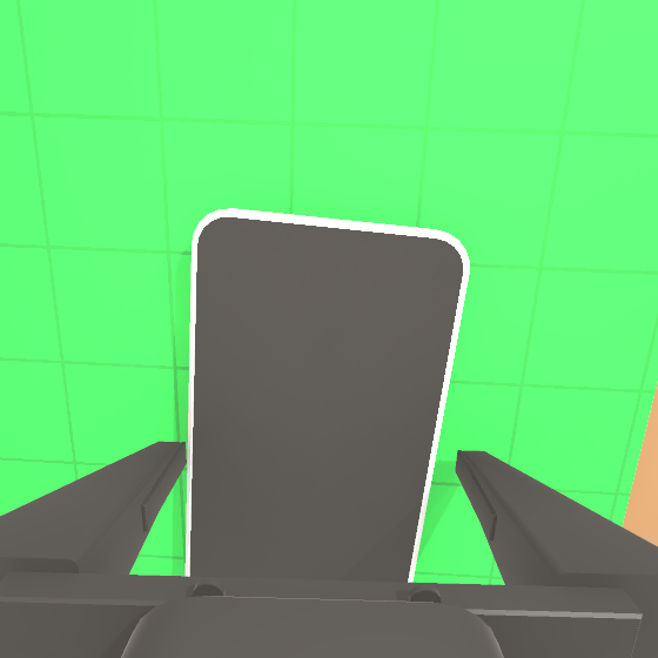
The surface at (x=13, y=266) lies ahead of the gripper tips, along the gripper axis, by 0.01 m.
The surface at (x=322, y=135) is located 0.09 m from the end effector's fingertips.
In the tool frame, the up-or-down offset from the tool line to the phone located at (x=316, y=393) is 0.02 m up.
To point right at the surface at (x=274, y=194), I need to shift 0.01 m to the left and 0.07 m up.
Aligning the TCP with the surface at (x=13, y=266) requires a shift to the left.
